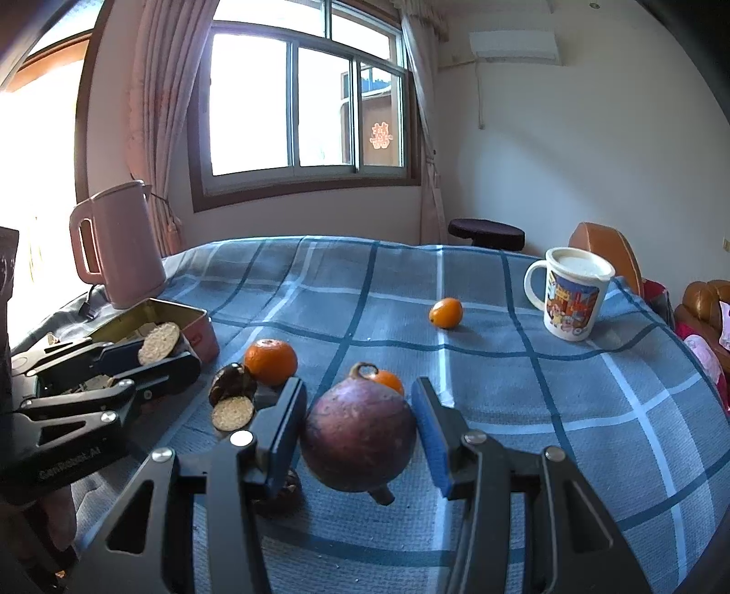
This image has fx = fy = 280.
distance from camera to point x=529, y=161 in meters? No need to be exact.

Approx. 1.7 m

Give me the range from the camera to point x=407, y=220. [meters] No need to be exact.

Approx. 2.3 m

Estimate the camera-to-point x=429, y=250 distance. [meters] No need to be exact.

Approx. 0.4 m

